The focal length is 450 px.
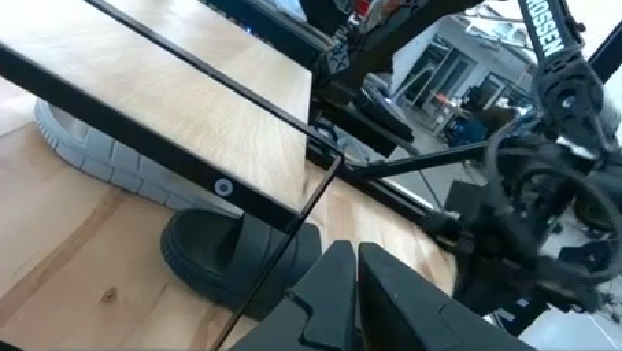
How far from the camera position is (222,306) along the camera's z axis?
285mm

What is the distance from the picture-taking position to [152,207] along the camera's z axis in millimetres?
323

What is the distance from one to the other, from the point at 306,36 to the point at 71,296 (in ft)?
3.450

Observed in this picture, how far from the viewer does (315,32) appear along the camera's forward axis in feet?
4.199

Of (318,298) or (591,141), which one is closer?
(318,298)

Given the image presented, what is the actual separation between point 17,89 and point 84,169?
9.2 cm

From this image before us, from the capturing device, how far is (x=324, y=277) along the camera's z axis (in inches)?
3.24

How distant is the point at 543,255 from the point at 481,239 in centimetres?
5.2

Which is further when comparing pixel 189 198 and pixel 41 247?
pixel 189 198

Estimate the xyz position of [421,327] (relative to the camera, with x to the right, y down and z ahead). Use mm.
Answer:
(16, 22, 64)

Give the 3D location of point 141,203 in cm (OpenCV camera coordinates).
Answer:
(-12.2, 2.0, 32.0)

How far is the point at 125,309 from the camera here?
245 millimetres

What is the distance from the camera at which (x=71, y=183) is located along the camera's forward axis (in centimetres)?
29.8

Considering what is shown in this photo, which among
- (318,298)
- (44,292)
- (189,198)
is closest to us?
(318,298)

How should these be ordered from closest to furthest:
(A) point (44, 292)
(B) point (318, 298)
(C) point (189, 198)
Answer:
(B) point (318, 298) < (A) point (44, 292) < (C) point (189, 198)

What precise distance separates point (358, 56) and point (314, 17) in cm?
78.0

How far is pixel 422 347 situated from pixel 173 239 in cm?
26.1

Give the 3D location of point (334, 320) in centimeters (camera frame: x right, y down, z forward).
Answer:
(0.4, 2.2, 6.6)

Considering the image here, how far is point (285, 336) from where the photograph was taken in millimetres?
61

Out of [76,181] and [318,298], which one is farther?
[76,181]

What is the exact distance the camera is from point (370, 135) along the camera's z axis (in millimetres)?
779

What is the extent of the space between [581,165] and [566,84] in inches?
3.39

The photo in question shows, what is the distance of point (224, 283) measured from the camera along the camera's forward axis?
0.945 ft
